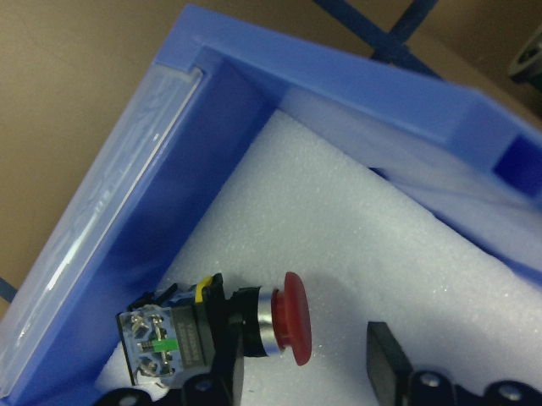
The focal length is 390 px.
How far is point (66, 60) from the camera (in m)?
0.212
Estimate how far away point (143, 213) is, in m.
0.158
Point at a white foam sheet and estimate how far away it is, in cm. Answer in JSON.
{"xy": [300, 209], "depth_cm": 18.6}
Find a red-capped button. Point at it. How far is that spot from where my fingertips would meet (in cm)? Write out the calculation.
Where the fingertips would meet: pixel (303, 345), depth ≈ 16.0 cm
Red-capped button: pixel (289, 304), depth ≈ 15.9 cm
Ahead = object depth - fingertip depth = 15.9 - 16.0 = -0.1 cm
Right of the fingertips ≈ -0.6 cm
Down from the fingertips ≈ -1.7 cm
Total distance = sqrt(ahead^2 + right^2 + down^2) = sqrt((-0.1)^2 + (-0.6)^2 + (-1.7)^2) = 1.8 cm
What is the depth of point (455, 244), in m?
0.184
